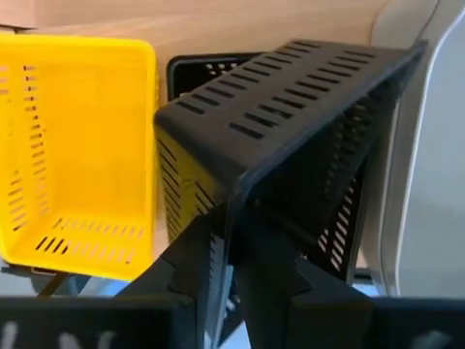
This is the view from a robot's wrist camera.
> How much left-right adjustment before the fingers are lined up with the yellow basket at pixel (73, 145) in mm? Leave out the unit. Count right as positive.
-109
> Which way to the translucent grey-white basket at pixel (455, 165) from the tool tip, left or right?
right
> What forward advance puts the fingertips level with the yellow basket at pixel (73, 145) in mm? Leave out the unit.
151
